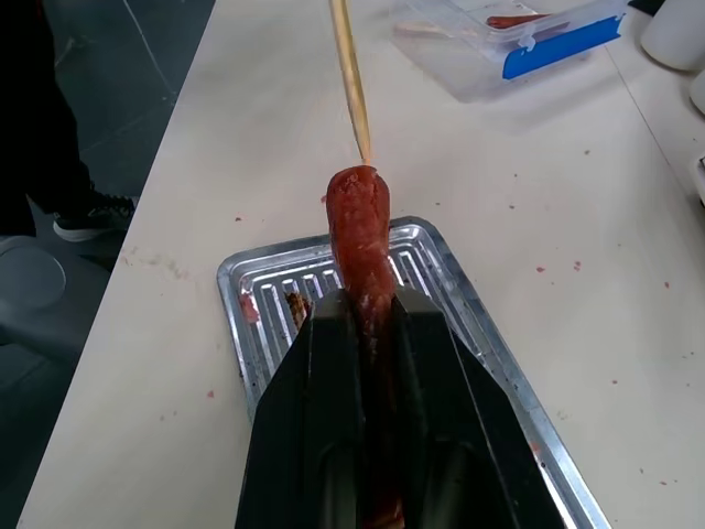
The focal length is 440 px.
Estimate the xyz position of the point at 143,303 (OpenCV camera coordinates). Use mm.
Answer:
(-107, 21, 229)

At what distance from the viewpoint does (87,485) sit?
0.595 feet

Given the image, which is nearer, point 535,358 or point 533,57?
point 535,358

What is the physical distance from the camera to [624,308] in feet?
0.866

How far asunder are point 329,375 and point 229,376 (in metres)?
0.163

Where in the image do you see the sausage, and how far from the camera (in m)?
[361,230], 0.093 m

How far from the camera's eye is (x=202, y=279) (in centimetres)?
24.1

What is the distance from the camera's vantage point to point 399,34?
406 mm

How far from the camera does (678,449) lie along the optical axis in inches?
8.57

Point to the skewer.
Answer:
(349,78)

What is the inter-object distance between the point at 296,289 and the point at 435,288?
0.079 m

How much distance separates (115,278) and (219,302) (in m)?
0.059

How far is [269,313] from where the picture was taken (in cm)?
22.9

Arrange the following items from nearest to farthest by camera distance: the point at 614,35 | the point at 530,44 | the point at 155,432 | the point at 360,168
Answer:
1. the point at 360,168
2. the point at 155,432
3. the point at 530,44
4. the point at 614,35

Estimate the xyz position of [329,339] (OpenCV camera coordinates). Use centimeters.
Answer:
(-0.3, 1.3, 7.2)

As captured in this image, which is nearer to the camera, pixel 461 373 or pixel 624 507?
pixel 461 373

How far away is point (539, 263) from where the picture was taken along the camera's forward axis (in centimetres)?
27.5

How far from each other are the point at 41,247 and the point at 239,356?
254mm

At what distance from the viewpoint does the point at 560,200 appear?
0.311 meters
